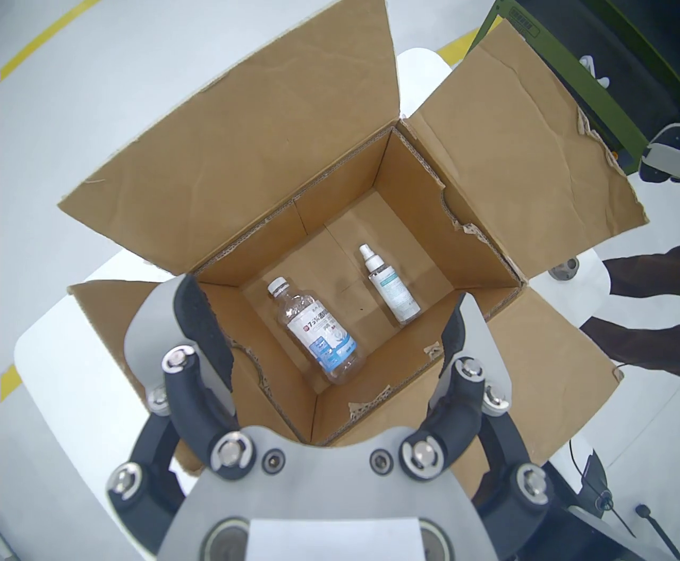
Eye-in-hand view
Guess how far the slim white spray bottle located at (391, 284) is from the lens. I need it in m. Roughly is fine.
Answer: The z-distance from the camera to the slim white spray bottle located at (391, 284) is 0.39 m.
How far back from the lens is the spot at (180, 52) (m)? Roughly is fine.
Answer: The distance from the camera to the spot at (180, 52) comes out to 1.13 m.
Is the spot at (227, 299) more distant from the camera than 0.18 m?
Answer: yes
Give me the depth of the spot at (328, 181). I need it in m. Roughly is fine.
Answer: The camera is separated from the spot at (328, 181) by 0.30 m.
